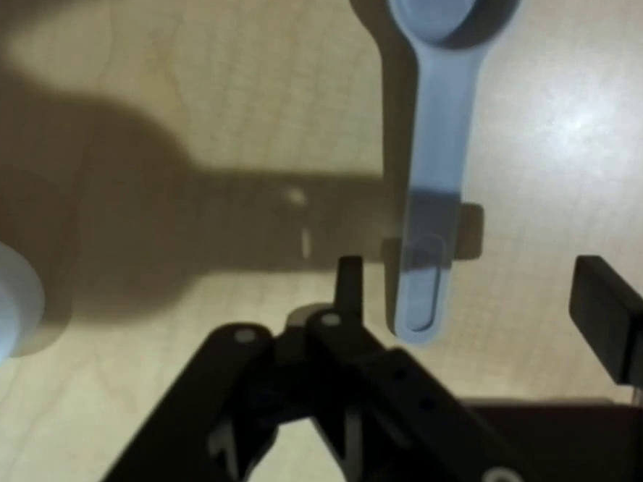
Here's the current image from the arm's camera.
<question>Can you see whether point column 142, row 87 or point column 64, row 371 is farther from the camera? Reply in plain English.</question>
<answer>My answer is point column 64, row 371.</answer>
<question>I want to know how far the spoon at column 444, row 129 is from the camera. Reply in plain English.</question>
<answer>16.7 cm from the camera.</answer>
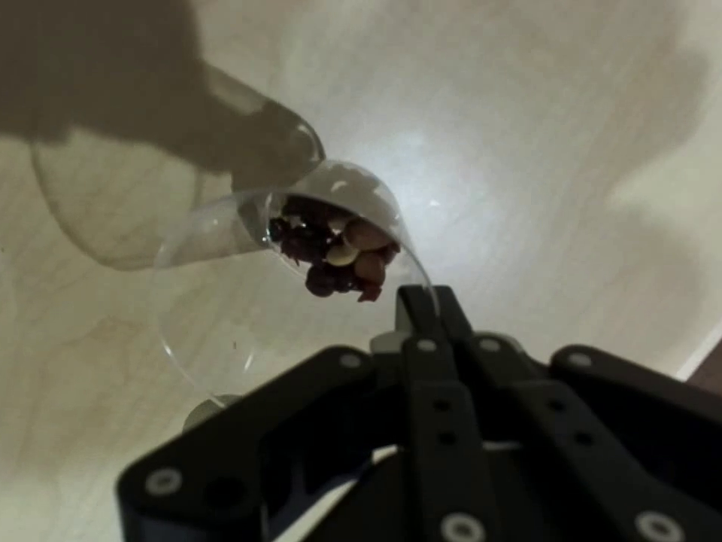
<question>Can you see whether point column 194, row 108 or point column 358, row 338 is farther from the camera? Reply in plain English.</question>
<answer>My answer is point column 358, row 338.</answer>
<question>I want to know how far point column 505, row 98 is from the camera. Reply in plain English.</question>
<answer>25.0 cm from the camera.</answer>
